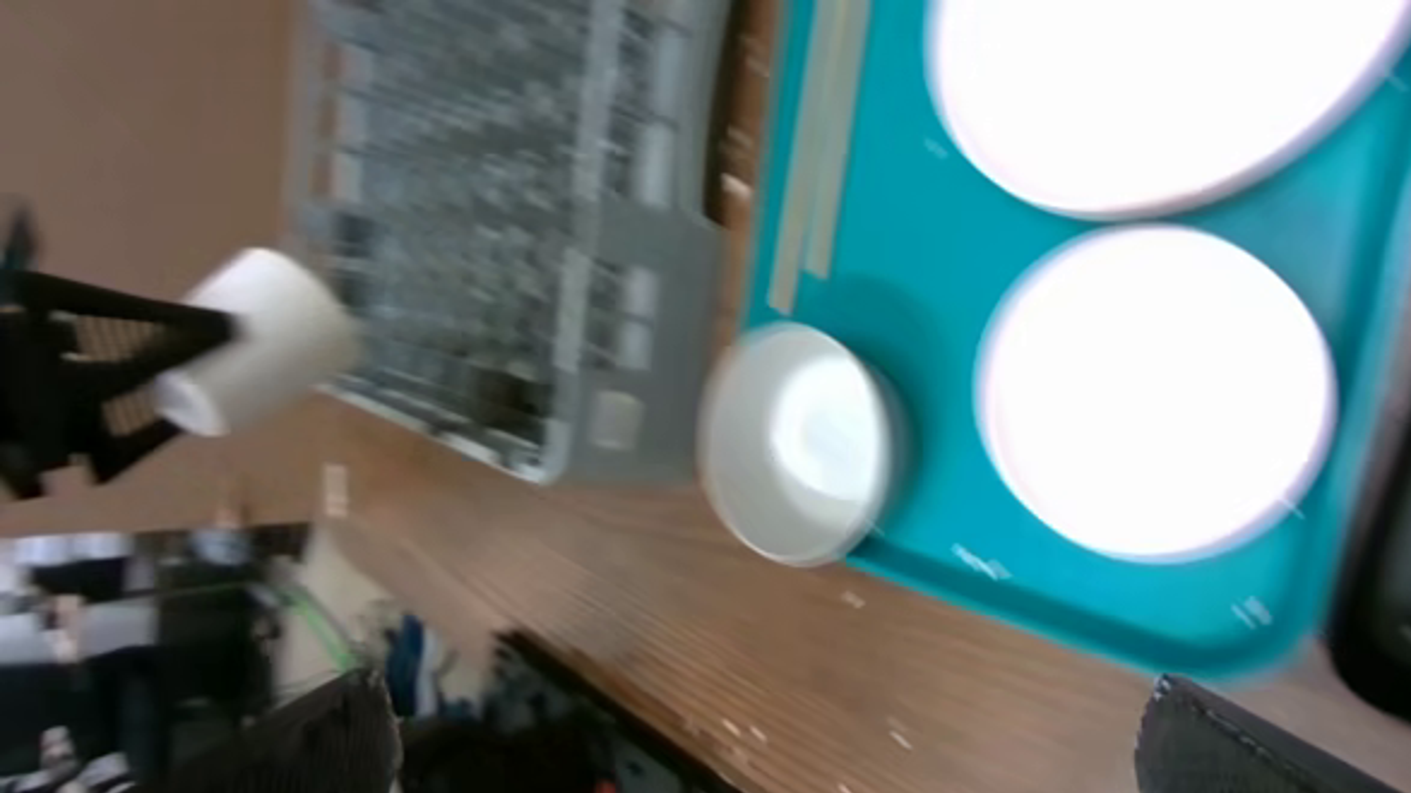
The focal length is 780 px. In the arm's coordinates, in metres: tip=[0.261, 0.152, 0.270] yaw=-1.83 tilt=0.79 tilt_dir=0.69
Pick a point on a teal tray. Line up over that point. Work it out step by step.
Teal tray: pixel (890, 260)
Spot straight below the gripper: (1191, 526)
Offset right in the picture ≈ -0.152 m
Offset up in the picture ≈ 0.124 m
Picture right, in the arm's axes = (cos(yaw), sin(yaw)) = (cos(-1.83), sin(-1.83)) = (-0.256, -0.967)
Picture up, in the arm's axes = (-sin(yaw), cos(yaw)) = (0.967, -0.256)
Move = offset right × picture right + offset up × picture up = -0.152 × (-0.256, -0.967) + 0.124 × (0.967, -0.256) = (0.159, 0.115) m
Target = tip + move = (0.261, 0.152) + (0.159, 0.115) = (0.420, 0.267) m
Distance to move = √(0.159² + 0.115²) = 0.196 m
Lined up to begin with (within 0.02 m)? 0.196 ≥ 0.02, so no
